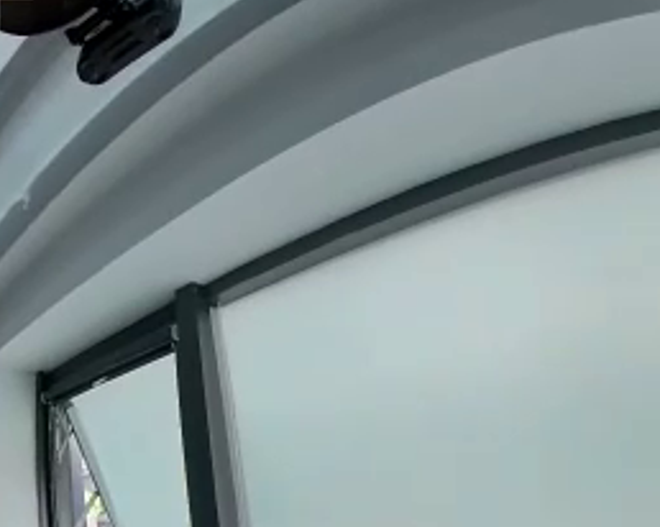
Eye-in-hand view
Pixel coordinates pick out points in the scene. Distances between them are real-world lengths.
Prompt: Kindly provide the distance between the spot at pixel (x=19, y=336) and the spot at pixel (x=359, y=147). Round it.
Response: 117 cm

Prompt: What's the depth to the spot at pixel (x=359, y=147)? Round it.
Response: 81 cm

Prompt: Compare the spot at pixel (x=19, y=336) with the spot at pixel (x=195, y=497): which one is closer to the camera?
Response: The spot at pixel (x=195, y=497)

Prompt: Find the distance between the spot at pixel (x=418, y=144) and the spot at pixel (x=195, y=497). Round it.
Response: 96 cm

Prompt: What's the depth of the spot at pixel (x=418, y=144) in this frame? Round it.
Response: 84 cm

